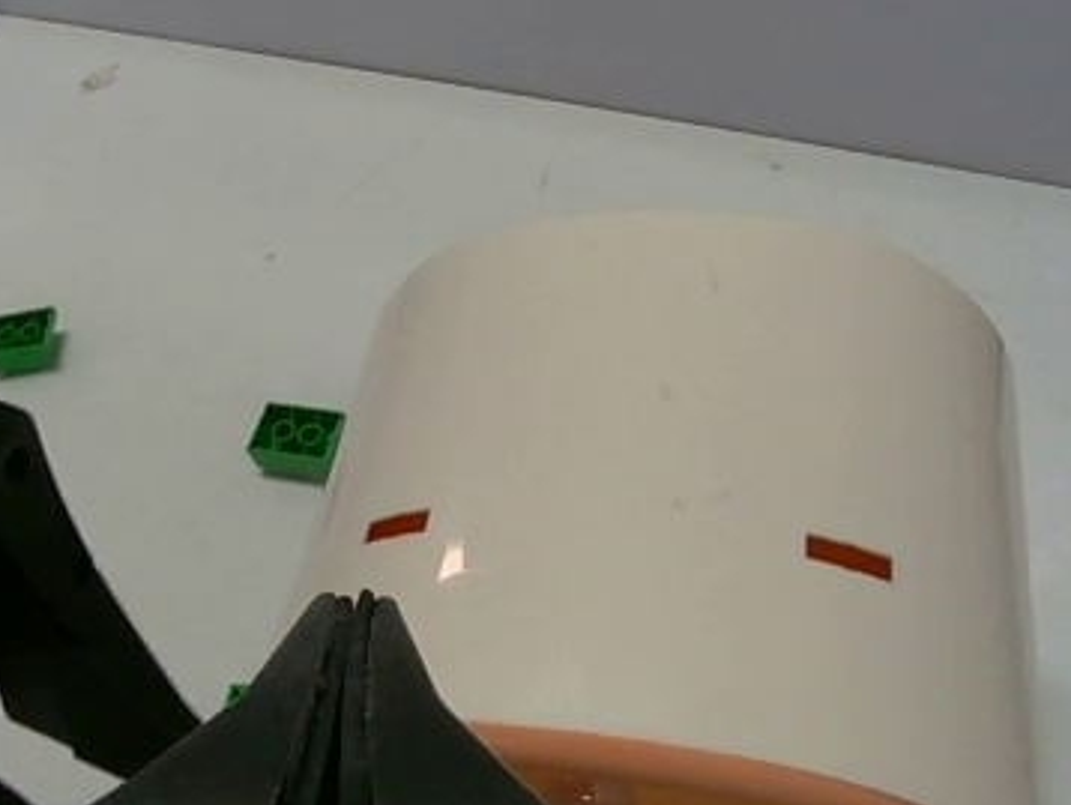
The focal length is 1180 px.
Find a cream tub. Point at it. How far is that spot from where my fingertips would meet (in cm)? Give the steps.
Where the fingertips would meet: at (358, 621), depth ≈ 14.9 cm
Cream tub: at (707, 504), depth ≈ 28.6 cm
Ahead = object depth − fingertip depth = 28.6 − 14.9 = 13.7 cm
Right of the fingertips ≈ 7.9 cm
Down from the fingertips ≈ -1.3 cm
Total distance = √(ahead² + right² + down²) = √(13.7² + 7.9² + (-1.3)²) = 15.9 cm
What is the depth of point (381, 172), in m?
0.746
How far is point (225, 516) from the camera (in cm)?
63.6
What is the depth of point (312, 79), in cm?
81.2
